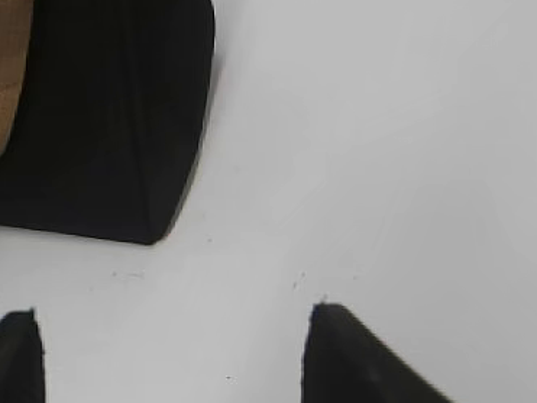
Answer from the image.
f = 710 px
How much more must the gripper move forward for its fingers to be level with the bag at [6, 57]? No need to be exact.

24 centimetres

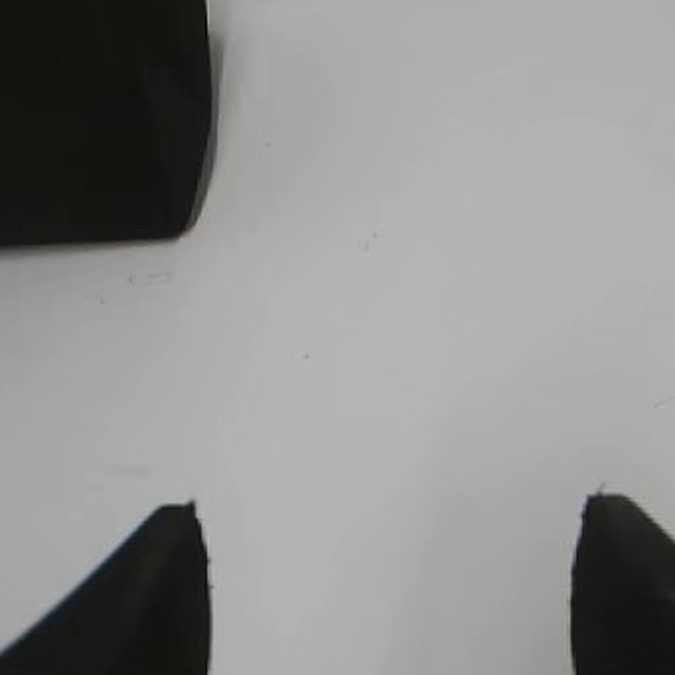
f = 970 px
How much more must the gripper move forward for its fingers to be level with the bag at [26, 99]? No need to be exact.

31 centimetres

